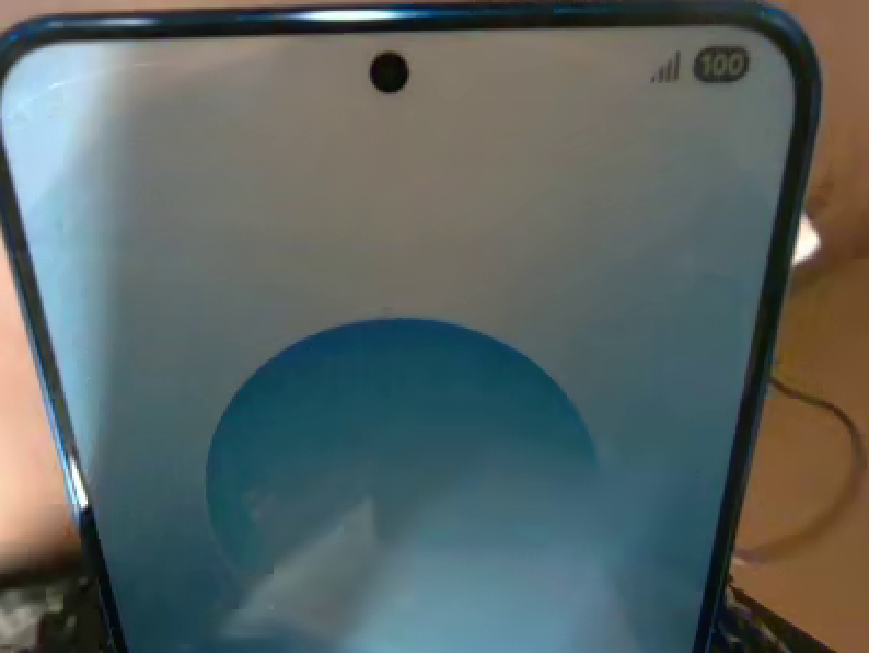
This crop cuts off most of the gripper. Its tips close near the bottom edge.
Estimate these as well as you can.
Operator: For the phone @ (401,228), give the up-or-down offset from the gripper's boresight in the wrist image.
Robot: It's 5 cm up.
